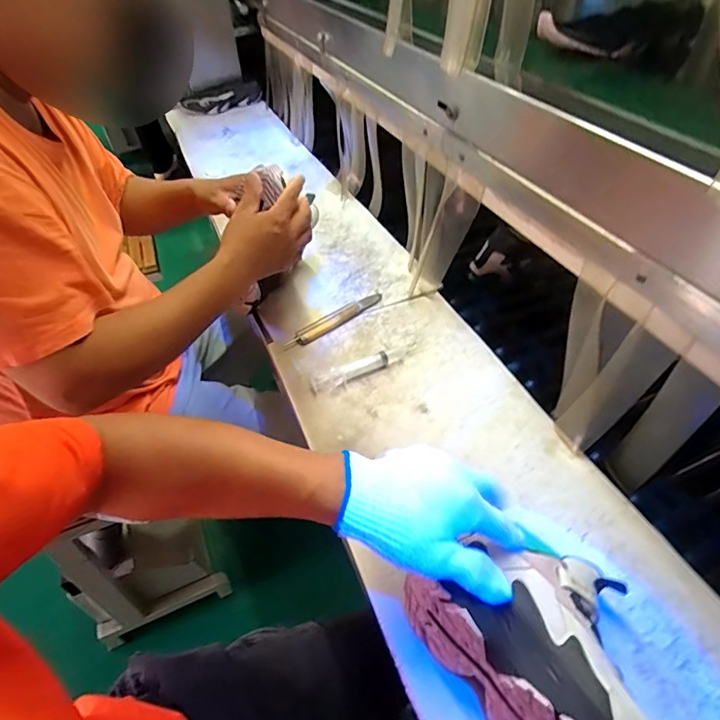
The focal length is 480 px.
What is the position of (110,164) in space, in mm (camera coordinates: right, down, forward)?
(-401, -314, 766)

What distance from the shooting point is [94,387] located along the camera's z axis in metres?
0.534

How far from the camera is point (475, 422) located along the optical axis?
61.9cm

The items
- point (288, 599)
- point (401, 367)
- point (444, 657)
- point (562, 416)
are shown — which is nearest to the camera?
point (444, 657)

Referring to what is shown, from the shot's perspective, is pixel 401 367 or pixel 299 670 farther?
pixel 401 367

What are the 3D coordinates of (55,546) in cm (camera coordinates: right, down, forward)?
(-50.5, 31.0, 79.3)

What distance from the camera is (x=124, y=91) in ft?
1.502

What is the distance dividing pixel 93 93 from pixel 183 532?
886 mm

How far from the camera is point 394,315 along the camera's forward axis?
0.772 metres

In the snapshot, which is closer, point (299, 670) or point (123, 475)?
point (123, 475)

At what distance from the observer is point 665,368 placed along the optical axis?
44.9 centimetres

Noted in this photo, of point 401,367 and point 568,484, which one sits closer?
point 568,484

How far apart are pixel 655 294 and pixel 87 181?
69.5 centimetres

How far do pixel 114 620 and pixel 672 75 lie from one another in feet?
4.591

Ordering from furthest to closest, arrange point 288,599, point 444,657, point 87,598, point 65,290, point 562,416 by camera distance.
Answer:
point 288,599 → point 87,598 → point 562,416 → point 65,290 → point 444,657

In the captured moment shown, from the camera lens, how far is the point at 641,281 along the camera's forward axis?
0.438 metres

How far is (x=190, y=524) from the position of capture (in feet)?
3.528

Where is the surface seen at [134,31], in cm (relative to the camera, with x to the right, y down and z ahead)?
(-16.2, -23.6, 34.3)

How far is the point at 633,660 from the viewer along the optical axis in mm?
421

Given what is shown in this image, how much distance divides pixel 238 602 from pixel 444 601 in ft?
3.119

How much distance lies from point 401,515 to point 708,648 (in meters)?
0.312

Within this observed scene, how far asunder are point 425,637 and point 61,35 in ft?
1.862

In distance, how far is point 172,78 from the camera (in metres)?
0.455
